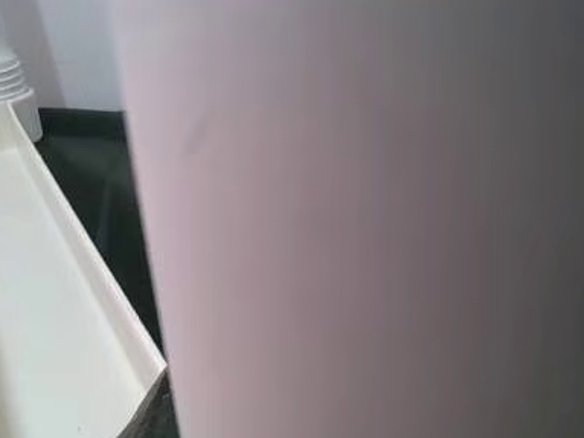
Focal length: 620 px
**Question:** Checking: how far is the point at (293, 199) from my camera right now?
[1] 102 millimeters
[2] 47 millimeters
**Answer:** [2] 47 millimeters

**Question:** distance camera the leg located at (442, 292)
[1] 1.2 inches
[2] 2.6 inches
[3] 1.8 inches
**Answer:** [3] 1.8 inches

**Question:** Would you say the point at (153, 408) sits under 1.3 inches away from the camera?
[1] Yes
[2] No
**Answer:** [2] No

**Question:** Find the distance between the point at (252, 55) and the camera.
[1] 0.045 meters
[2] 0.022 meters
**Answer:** [1] 0.045 meters

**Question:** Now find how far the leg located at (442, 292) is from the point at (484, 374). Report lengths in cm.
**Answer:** 0.8 centimeters.

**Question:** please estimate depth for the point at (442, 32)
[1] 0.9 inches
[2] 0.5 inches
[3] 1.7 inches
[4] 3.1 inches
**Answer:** [3] 1.7 inches

